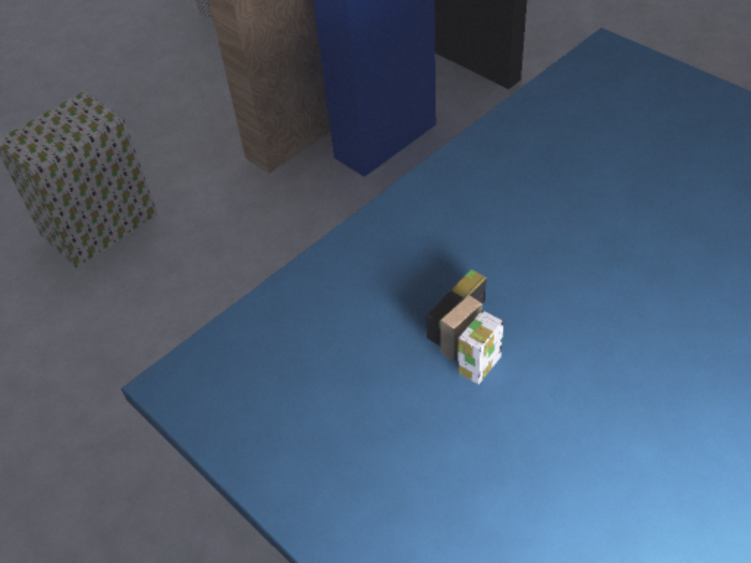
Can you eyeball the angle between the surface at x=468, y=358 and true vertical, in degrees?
0
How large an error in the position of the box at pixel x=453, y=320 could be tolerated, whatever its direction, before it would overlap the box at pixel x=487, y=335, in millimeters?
9
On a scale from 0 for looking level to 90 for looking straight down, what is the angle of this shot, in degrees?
49
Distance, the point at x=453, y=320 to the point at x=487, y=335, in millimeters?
48
